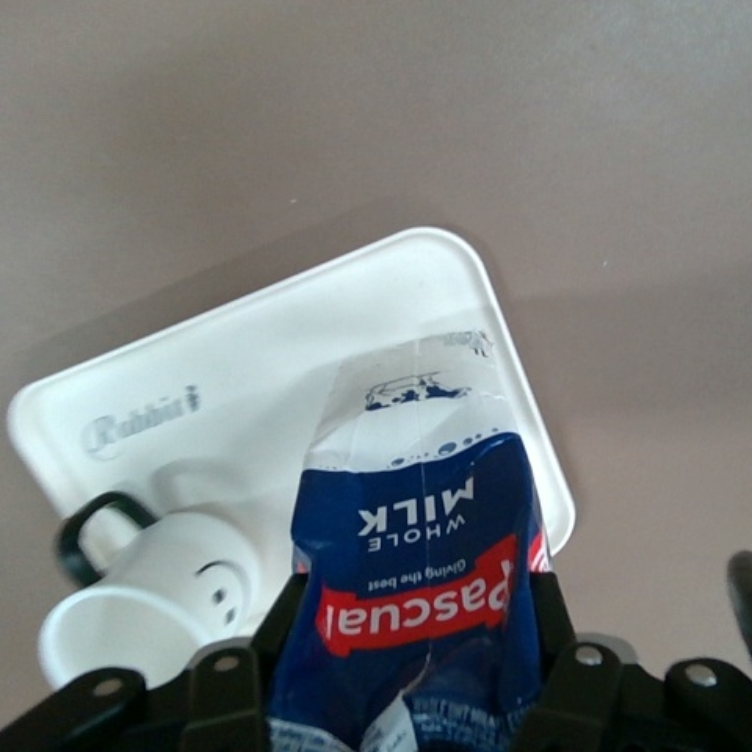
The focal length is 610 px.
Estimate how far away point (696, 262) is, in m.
0.333
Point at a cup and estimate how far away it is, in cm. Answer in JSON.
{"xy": [174, 594], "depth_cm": 31.6}
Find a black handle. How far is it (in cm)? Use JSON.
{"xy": [80, 571], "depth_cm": 32.0}
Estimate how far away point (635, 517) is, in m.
0.386
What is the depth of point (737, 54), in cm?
30.0
